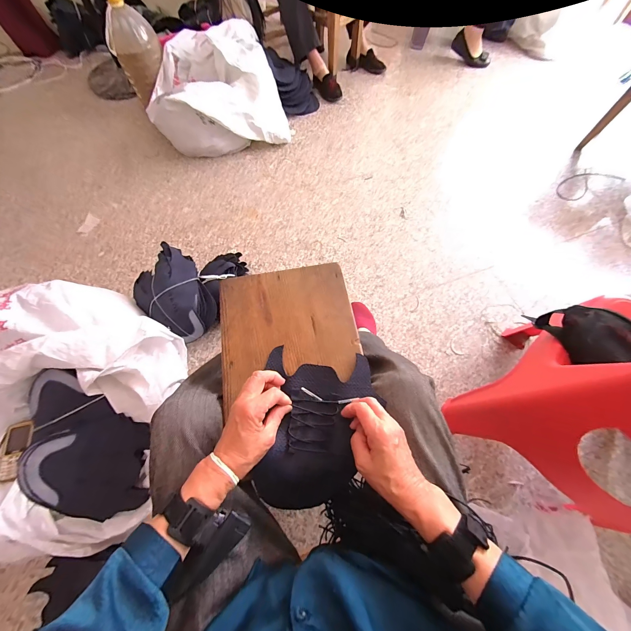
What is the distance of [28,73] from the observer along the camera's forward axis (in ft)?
4.502

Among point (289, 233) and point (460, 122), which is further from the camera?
point (460, 122)

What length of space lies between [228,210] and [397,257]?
696 millimetres

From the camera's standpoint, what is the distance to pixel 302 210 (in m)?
1.104

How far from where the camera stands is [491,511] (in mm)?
660

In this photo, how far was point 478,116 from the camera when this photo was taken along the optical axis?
4.352 feet

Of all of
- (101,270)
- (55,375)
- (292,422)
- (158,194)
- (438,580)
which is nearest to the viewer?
(438,580)

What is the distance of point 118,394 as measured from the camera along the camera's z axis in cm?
63.5

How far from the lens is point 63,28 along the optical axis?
1463mm

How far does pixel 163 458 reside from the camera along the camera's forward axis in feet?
1.189

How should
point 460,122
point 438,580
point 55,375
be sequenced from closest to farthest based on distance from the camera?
point 438,580 → point 55,375 → point 460,122

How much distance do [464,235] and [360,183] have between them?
46.7cm

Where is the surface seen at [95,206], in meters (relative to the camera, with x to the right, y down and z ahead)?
(-0.876, -0.435, 1.091)

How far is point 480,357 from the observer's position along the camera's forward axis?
851mm

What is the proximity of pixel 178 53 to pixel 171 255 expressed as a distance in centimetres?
103.7

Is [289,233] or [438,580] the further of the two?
[289,233]

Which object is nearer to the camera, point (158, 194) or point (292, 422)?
point (292, 422)

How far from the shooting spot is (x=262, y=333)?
0.467 meters

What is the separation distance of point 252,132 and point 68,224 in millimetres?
810

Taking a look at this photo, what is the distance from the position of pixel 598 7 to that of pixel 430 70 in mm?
1055

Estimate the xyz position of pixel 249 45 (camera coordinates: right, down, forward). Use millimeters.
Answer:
(-276, -1124, 1142)

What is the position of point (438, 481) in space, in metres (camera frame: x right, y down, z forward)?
(0.162, 0.218, 0.360)

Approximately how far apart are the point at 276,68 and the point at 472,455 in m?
1.726
